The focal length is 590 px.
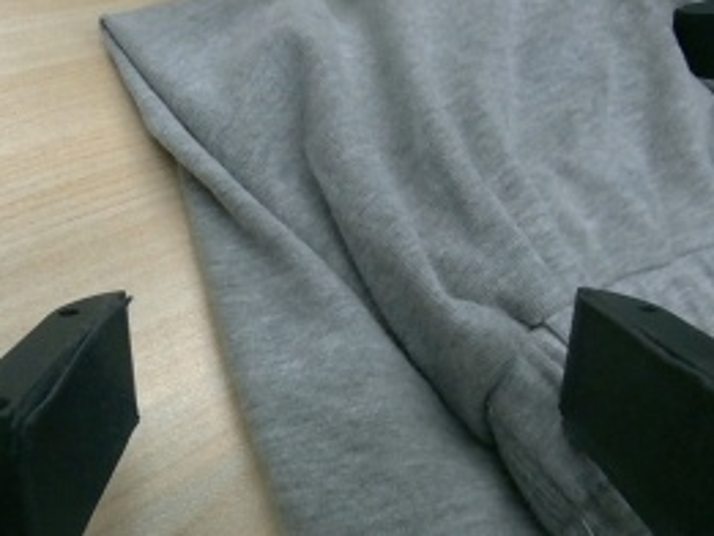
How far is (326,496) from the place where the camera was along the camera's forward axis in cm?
9.6

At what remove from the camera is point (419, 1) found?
18.5 centimetres

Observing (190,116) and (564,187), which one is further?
(564,187)

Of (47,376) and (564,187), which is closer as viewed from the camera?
(47,376)

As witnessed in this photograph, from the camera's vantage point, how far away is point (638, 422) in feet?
0.268

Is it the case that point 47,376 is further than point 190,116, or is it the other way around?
point 190,116

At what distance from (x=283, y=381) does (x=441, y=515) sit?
0.035 m

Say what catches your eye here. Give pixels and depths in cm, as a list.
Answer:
- grey cloth [408,159]: 15.3 cm

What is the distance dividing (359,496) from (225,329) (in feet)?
0.158

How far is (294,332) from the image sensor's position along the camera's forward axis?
0.114 meters

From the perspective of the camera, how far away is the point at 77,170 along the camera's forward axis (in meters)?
0.135

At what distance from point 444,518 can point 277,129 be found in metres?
0.098

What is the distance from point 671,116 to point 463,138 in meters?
0.070

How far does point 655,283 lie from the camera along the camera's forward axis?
151mm

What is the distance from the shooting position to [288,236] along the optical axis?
12.7 centimetres

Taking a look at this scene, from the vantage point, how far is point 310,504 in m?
0.095

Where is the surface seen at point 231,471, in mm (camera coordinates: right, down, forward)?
(-24, 39, 112)

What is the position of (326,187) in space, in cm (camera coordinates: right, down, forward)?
(-0.7, -1.9, 13.8)
